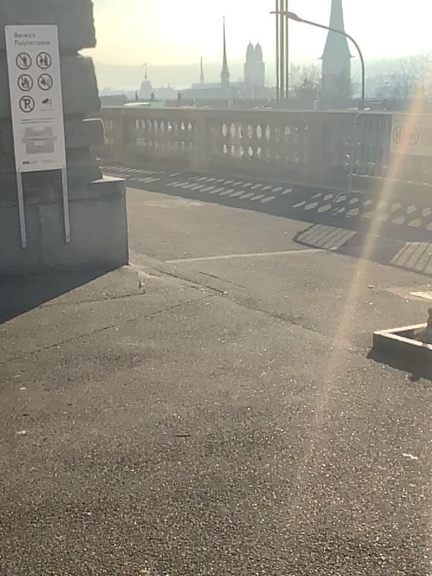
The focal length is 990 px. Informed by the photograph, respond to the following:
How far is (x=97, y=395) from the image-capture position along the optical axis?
188 inches

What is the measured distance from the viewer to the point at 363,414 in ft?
14.9

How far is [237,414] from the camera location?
180 inches

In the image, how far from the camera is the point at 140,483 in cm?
381

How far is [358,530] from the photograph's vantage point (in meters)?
3.41

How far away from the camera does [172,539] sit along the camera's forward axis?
3354 millimetres
